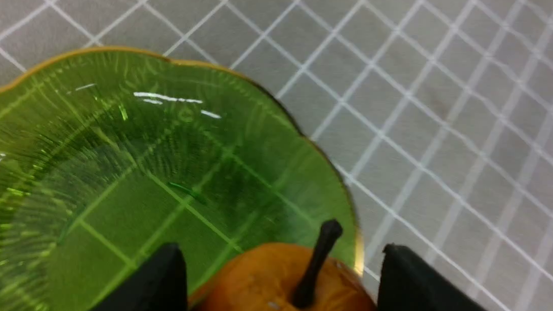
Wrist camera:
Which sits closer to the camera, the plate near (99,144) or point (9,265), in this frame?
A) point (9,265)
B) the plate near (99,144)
A
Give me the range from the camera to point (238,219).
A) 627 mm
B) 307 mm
B
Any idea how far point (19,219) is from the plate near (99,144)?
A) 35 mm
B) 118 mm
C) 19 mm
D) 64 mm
D
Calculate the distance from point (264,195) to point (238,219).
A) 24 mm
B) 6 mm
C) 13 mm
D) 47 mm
A
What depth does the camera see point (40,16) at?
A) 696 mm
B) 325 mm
B
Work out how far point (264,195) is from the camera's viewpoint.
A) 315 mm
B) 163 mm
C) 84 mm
A
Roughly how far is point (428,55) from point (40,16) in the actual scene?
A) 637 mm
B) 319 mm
B
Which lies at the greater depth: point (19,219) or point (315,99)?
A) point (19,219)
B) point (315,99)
B
